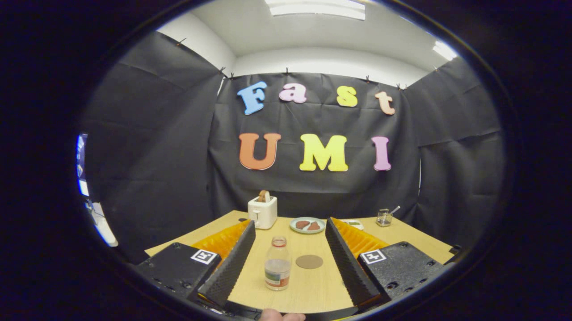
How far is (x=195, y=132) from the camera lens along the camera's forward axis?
3.035 ft

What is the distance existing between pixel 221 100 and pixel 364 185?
4.755 ft

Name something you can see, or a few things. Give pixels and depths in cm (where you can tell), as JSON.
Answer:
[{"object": "pale plate", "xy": [308, 225], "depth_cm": 66.5}, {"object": "white toaster", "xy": [263, 212], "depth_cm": 66.3}, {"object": "small clear plastic bottle", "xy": [277, 264]}, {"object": "clear glass cup", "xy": [384, 216]}, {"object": "wooden table", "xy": [308, 286]}, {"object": "round brown coaster", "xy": [309, 261], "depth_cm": 38.4}]

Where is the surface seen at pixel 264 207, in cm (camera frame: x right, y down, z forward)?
(-12.3, 23.0, 66.4)

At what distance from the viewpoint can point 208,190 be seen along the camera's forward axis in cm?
100.5

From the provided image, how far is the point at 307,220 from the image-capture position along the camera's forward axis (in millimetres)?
748

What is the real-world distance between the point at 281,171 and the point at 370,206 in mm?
729

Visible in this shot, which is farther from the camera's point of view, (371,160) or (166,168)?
(371,160)

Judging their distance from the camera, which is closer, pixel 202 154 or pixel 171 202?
pixel 171 202

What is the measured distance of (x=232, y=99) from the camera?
45.58 inches

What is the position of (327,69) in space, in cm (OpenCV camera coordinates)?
(44.1, -130.4, 131.2)

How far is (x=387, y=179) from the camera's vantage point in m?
0.964

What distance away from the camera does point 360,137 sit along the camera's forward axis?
1.041m

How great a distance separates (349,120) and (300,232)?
101.1 cm

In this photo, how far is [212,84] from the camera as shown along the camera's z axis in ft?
3.388

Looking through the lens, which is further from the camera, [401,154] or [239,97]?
[239,97]

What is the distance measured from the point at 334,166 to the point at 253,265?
86.4cm

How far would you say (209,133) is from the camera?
1052mm
